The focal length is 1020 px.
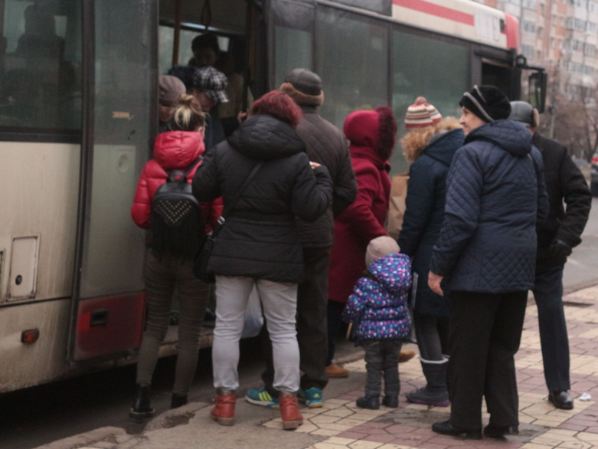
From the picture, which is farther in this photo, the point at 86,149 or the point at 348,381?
the point at 348,381

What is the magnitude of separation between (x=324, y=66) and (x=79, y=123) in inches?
106

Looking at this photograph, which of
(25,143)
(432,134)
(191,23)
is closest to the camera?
(25,143)

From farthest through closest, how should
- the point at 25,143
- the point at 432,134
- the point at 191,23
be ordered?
the point at 191,23
the point at 432,134
the point at 25,143

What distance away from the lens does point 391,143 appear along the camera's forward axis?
6.52 m

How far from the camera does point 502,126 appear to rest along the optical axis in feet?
17.1

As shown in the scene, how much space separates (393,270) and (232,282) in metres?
1.01

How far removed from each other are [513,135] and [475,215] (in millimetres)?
475

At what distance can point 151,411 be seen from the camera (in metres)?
5.77

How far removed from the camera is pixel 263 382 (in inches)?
269

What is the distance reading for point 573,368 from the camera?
7.14 m

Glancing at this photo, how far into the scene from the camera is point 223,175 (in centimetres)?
530

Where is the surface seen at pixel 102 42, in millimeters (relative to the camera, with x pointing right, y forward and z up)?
(-1057, 5526, 981)

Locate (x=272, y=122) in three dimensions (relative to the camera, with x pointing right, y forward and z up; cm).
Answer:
(-14, 532, 53)

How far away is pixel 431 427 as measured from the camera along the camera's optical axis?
18.0ft

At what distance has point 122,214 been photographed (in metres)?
5.73

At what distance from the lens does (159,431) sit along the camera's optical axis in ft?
17.5

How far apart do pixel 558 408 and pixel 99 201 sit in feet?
9.50

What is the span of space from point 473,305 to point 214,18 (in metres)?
4.72

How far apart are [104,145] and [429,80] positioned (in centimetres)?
439

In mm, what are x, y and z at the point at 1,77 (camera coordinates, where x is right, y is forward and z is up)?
(-1465, 5044, 725)

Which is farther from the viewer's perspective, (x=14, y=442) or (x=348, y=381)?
(x=348, y=381)
